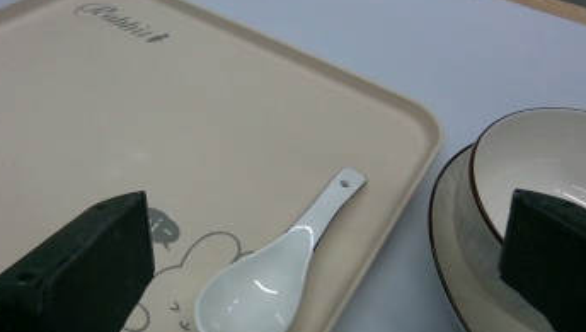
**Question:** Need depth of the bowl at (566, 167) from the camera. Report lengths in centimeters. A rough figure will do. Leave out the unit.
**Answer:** 19

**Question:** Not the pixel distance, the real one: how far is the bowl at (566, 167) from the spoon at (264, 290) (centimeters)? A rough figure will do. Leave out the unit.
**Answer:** 17

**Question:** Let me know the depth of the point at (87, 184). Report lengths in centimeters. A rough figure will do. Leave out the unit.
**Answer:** 22

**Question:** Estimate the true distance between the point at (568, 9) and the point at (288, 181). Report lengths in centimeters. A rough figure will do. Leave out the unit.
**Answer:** 42

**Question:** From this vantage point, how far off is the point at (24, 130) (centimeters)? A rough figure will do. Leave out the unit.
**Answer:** 25

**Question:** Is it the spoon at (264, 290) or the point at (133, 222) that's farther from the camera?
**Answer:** spoon at (264, 290)

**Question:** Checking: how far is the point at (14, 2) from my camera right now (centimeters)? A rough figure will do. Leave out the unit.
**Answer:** 33

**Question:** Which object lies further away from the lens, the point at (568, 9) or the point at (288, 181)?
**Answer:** point at (568, 9)

